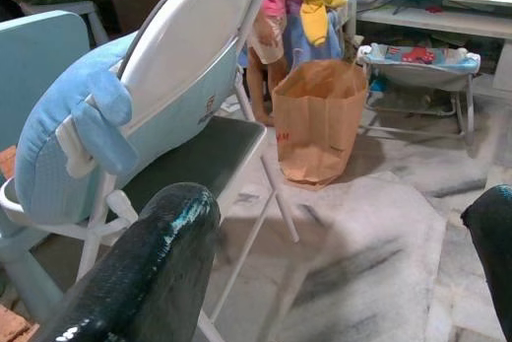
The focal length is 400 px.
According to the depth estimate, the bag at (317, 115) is 119cm from the camera.
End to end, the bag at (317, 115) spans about 42cm.
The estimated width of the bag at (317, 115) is 27cm.
